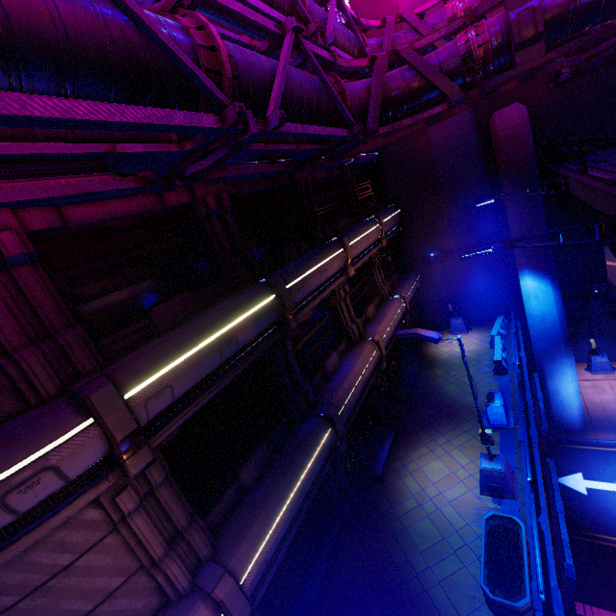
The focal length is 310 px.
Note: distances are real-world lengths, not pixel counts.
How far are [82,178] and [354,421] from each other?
1258cm

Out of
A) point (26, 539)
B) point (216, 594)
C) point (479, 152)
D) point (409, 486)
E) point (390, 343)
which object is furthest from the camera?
point (479, 152)

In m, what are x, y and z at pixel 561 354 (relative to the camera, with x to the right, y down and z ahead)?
(12.22, 2.25, 14.84)

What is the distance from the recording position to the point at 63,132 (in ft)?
14.2

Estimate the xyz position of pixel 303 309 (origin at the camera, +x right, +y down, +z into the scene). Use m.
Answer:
(-0.14, 0.05, 10.25)

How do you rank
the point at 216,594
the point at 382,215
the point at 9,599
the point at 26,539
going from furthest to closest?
the point at 382,215
the point at 216,594
the point at 9,599
the point at 26,539

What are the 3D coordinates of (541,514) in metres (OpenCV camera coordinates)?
(6.83, 6.04, 9.01)

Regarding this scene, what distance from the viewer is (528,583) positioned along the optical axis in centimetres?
735

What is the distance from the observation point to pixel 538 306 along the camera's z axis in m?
15.4

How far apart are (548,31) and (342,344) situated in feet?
38.7

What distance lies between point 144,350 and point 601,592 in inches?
651

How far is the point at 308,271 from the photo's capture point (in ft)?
33.9

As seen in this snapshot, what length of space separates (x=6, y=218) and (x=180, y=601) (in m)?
7.62

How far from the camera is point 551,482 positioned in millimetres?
9977

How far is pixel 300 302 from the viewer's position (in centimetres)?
1038

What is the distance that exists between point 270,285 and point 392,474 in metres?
9.46

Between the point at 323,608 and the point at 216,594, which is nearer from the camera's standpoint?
the point at 216,594

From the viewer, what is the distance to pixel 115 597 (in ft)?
18.4

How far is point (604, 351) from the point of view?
1931cm

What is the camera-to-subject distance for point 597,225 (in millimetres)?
6160

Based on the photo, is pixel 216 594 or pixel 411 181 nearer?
pixel 216 594

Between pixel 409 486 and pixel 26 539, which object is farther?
pixel 409 486

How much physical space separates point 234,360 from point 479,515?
30.8ft
